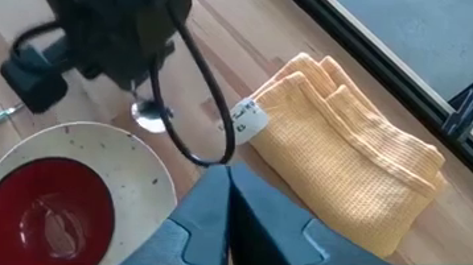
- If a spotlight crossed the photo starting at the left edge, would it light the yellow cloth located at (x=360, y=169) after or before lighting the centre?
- After
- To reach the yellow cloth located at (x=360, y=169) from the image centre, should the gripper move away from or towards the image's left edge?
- Away from
